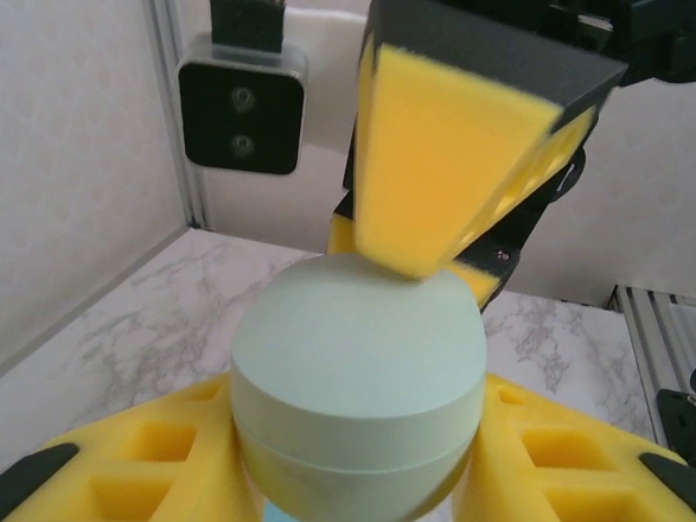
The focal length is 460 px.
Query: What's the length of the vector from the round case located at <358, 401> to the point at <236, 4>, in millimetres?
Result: approx. 136 millimetres
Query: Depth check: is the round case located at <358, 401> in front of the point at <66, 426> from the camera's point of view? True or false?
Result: true
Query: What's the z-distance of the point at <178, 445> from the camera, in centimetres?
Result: approx. 6.7 centimetres
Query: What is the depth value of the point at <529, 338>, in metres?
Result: approx. 0.594 metres
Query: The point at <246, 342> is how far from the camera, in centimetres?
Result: approx. 7.1 centimetres
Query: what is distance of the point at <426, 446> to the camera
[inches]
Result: approx. 2.4 inches
